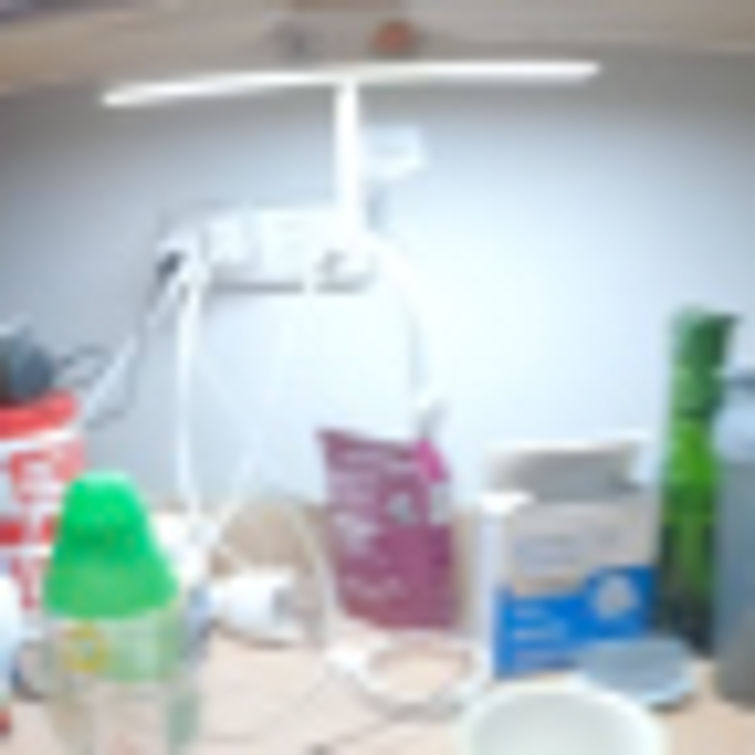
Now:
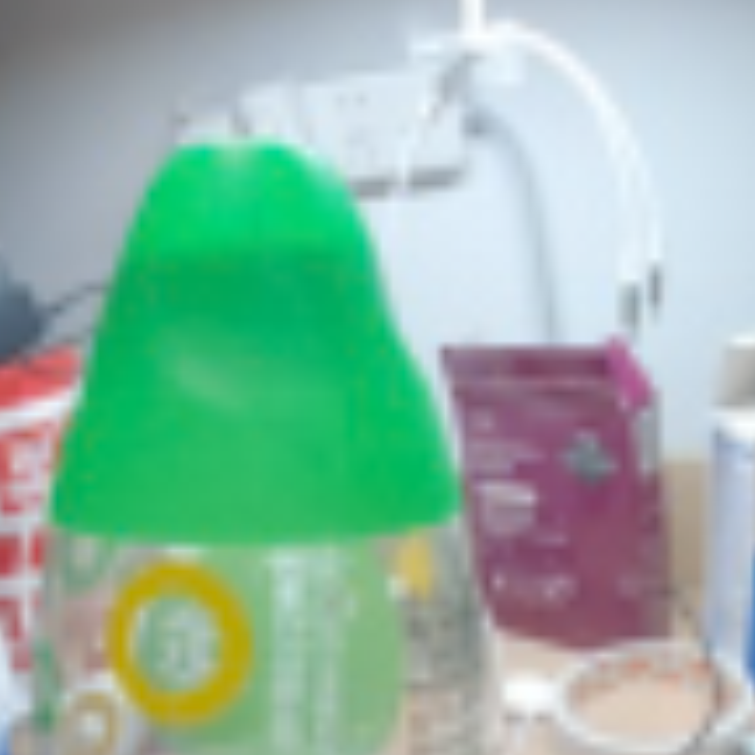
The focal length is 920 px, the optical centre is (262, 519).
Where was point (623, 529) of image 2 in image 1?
[421, 559]
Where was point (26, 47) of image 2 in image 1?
[54, 144]
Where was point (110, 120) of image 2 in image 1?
[113, 212]
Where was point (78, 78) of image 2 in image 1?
[92, 176]
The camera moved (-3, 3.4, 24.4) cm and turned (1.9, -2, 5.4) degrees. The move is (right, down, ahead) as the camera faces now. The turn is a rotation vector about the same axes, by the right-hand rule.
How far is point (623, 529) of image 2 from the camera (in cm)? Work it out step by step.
Same point in image 1: (421, 559)
Lens distortion: too large to triangulate
Estimated depth ≈ 41.7 cm
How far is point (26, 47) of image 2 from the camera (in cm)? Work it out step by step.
Same point in image 1: (54, 144)
Lens distortion: too large to triangulate
Estimated depth ≈ 60.5 cm
